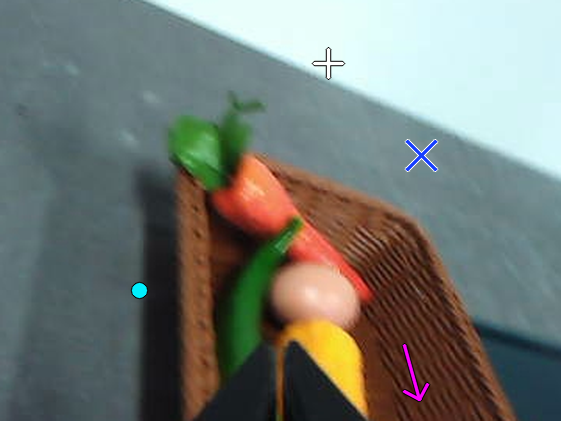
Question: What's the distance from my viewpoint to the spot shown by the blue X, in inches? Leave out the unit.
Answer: 31.9

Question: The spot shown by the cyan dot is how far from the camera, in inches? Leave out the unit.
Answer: 16.7

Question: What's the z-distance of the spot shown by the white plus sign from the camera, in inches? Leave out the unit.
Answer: 32.9

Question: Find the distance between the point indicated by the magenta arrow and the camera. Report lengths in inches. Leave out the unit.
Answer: 17.0

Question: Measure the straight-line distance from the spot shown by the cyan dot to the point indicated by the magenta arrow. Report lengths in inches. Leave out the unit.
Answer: 7.2

